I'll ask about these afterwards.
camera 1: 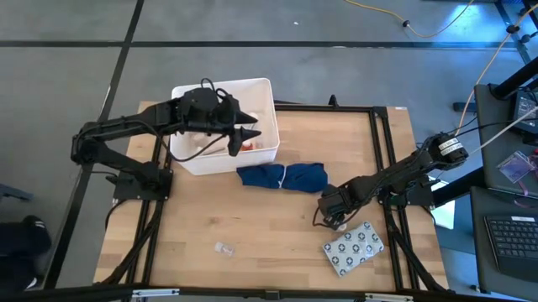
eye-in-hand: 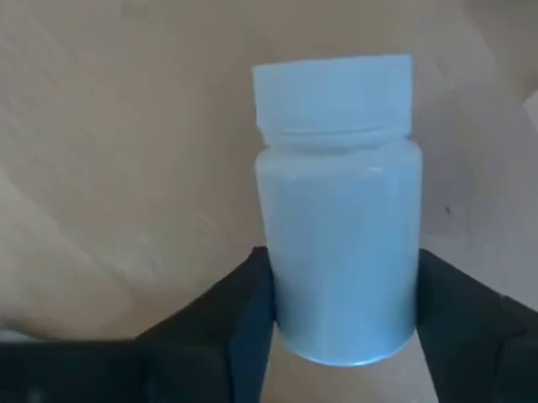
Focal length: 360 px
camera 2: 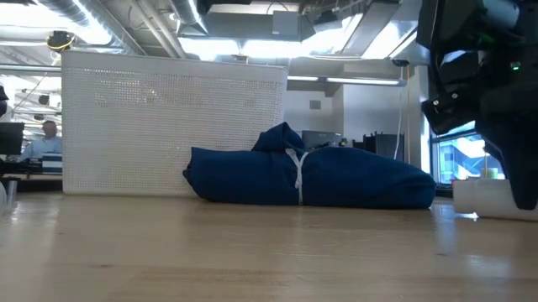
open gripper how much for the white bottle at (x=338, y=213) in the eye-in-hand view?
0.038 metres
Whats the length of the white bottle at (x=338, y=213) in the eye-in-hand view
0.071 metres
